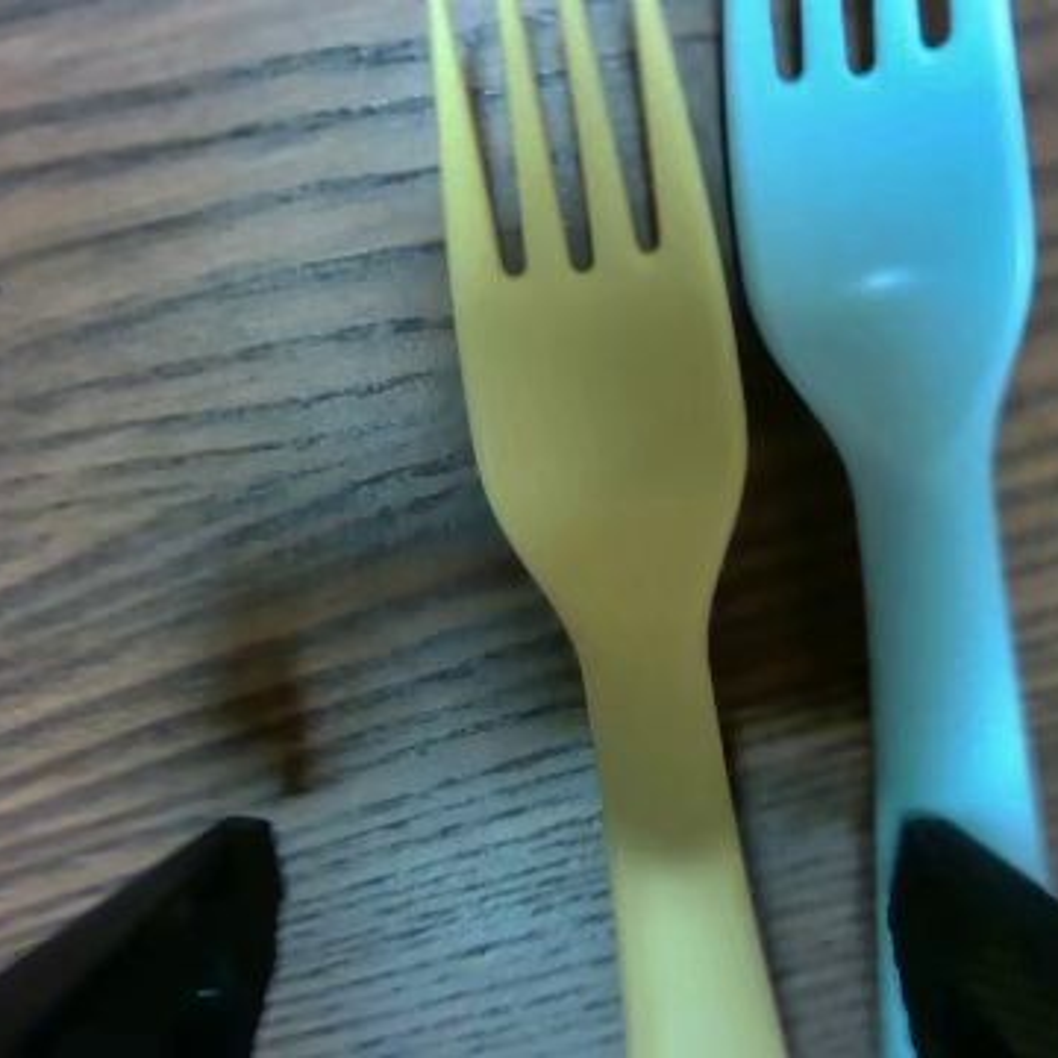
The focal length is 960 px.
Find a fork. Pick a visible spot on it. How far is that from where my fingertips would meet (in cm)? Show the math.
Where the fingertips would meet: pixel (568, 875), depth: about 9.5 cm
Fork: pixel (601, 383), depth: about 8.8 cm
Forward = object depth - fingertip depth = 8.8 - 9.5 = -0.7 cm
Right of the fingertips: about 0.3 cm
Down from the fingertips: about -4.8 cm
Total distance = sqrt(forward^2 + right^2 + down^2) = sqrt((-0.7)^2 + 0.3^2 + (-4.8)^2) = 4.9 cm
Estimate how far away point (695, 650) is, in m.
0.093
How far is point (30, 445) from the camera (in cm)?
9.6
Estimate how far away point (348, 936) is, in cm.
11.1
